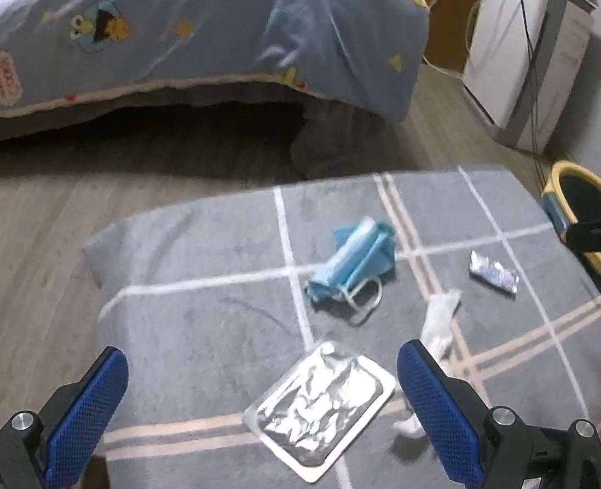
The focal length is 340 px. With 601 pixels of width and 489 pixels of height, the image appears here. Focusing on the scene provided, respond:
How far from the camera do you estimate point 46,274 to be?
512mm

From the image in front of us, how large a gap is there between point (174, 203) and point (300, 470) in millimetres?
579

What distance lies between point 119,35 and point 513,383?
0.814 metres

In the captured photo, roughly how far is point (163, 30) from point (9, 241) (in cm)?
56.8

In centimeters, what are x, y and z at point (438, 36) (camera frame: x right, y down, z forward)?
(65.8, -94.3, 124.0)

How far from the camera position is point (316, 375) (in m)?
0.231

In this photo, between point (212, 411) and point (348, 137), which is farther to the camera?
point (348, 137)

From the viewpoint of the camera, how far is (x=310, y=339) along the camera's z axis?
0.833 feet

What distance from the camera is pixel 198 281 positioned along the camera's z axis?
0.275m

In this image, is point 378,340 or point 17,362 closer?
point 378,340

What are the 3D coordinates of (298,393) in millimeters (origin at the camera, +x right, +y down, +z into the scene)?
(0, 104, 219)

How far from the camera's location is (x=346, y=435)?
203mm

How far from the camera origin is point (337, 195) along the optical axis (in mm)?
355

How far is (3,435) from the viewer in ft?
0.153

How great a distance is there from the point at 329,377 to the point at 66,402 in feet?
0.630

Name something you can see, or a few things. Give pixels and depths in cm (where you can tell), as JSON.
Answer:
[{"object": "yellow-rimmed teal trash bin", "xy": [585, 195]}, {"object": "white crumpled tissue", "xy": [439, 324], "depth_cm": 26.8}, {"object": "blue face mask", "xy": [353, 259], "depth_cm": 26.6}, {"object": "small white wrapper", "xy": [493, 274], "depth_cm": 29.7}, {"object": "blue patterned quilt", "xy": [154, 28], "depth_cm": 50.7}, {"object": "grey checked cloth", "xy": [208, 319], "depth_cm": 25.4}]

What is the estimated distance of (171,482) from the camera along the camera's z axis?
0.171 metres

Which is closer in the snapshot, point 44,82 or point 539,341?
point 539,341
